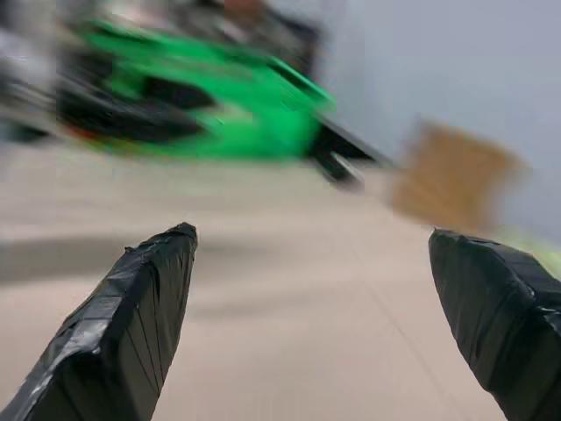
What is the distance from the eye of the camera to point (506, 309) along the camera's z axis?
0.216ft

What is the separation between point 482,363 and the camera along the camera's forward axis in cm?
7.4

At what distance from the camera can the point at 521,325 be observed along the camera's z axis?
63 millimetres

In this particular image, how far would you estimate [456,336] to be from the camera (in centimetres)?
8.6

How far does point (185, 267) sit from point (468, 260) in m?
0.071

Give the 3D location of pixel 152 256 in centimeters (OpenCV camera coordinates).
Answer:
(-2.7, 1.0, 7.6)

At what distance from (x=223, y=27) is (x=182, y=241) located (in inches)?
37.87

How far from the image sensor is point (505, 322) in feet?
0.217

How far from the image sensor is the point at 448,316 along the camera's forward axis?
0.091 meters

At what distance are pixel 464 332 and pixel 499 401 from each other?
0.015m

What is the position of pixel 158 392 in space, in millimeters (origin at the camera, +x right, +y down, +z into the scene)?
(-24, 38, 71)

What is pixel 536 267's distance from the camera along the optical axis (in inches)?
2.81

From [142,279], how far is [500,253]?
0.250ft

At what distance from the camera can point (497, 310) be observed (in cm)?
6.8

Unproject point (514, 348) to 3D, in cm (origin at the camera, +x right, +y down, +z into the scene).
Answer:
(4.5, 2.6, 6.4)

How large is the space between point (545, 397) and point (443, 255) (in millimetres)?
39

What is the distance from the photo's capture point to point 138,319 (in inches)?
2.48
